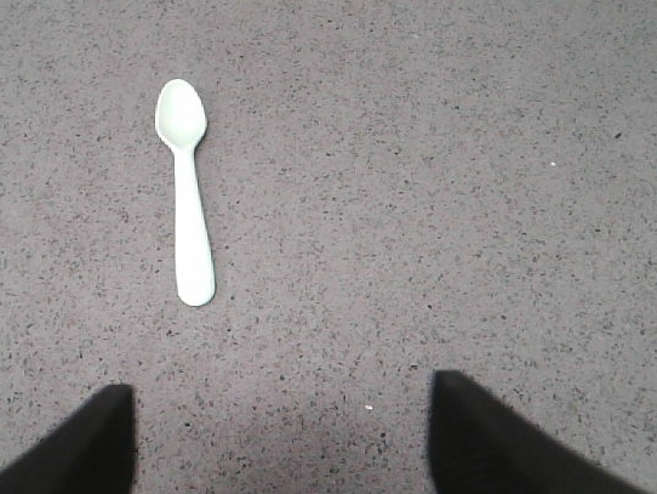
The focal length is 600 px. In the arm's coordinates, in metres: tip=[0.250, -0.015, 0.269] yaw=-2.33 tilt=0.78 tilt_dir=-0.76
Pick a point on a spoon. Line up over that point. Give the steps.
Spoon: pixel (186, 196)
Spot straight below the gripper: (268, 480)
Offset right in the picture ≈ -0.051 m
Offset up in the picture ≈ 0.161 m
Picture right, in the arm's axes = (cos(yaw), sin(yaw)) = (cos(-2.33), sin(-2.33)) = (-0.688, -0.725)
Picture up, in the arm's axes = (-sin(yaw), cos(yaw)) = (0.725, -0.688)
Move = offset right × picture right + offset up × picture up = -0.051 × (-0.688, -0.725) + 0.161 × (0.725, -0.688) = (0.152, -0.074) m
New position = tip + move = (0.250, -0.015) + (0.152, -0.074) = (0.402, -0.089) m
Distance to move = √(0.152² + (-0.074)²) = 0.169 m
Already lined up (within 0.02 m)? 0.169 ≥ 0.02, so no
